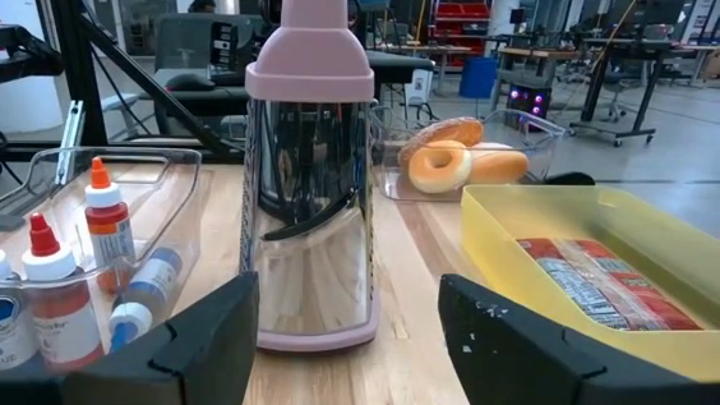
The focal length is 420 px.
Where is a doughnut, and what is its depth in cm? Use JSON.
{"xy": [441, 160], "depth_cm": 60.6}
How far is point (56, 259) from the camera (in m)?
0.254
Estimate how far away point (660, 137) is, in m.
4.349
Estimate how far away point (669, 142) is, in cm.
419.0
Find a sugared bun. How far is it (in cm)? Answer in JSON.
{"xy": [462, 129], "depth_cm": 62.1}
